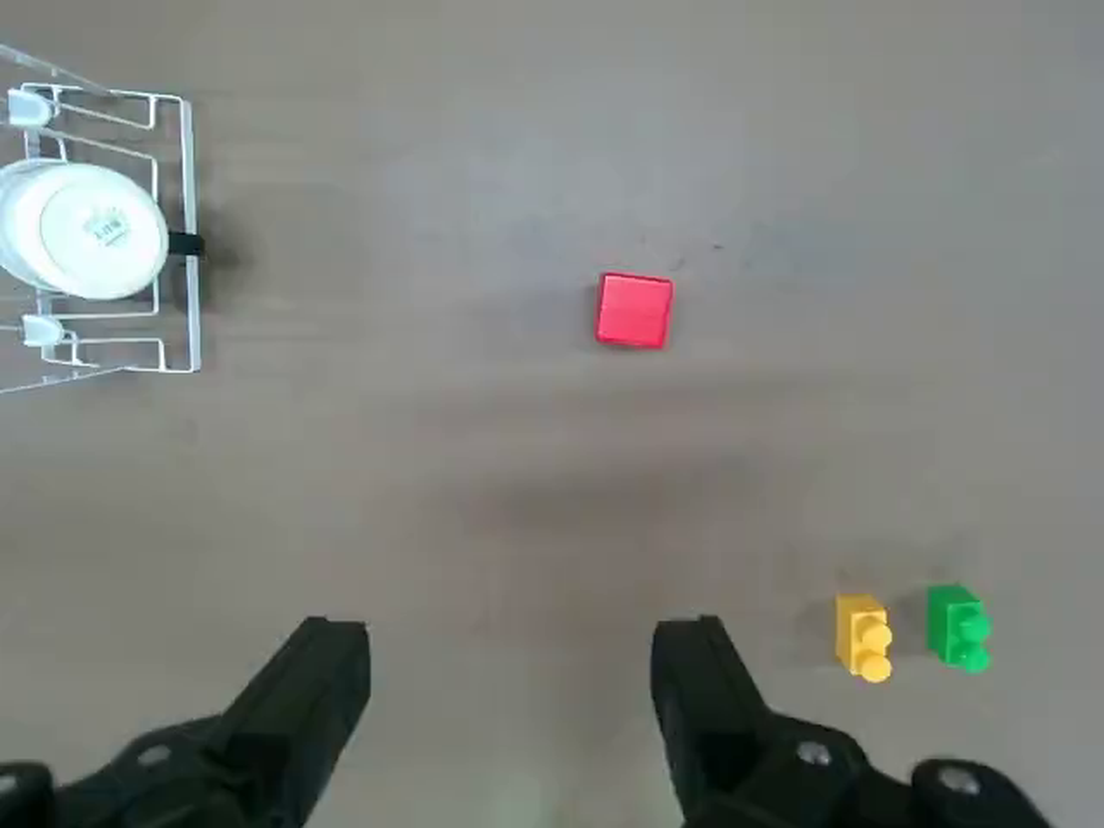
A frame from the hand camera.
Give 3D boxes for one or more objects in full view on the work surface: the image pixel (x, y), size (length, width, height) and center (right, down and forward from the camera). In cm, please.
1. yellow toy brick: [863, 630], [6.1, 3.6, 4.9], [28.3, 20.3, 60.5] cm

